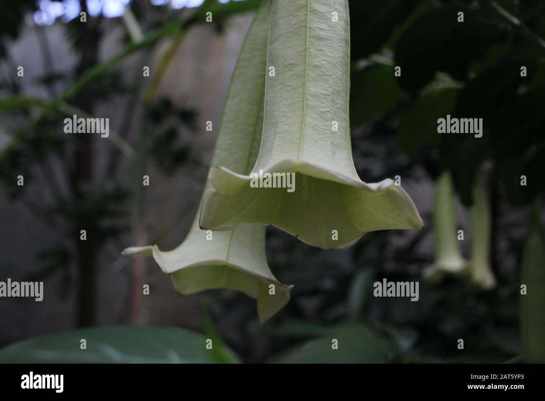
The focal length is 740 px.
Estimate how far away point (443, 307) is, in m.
1.815
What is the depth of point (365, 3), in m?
0.851
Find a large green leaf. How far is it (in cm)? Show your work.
Pixel: (346, 350)
Endpoints: (274, 359), (393, 344)
Span in the image = sqrt((393 - 274)**2 + (359 - 344)**2) = 120 px
Real span ~ 16.2 cm
Depth = focal length * real span / span in the image = 740 * 16.2 / 120 = 99.9 cm
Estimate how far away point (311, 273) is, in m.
2.007
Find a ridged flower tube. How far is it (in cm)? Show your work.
Pixel: (446, 232)
Endpoints: (443, 172), (446, 272)
Span in the image = sqrt((446 - 443)**2 + (272 - 172)**2) = 100 px
Real span ~ 22.1 cm
Depth = focal length * real span / span in the image = 740 * 22.1 / 100 = 163.5 cm
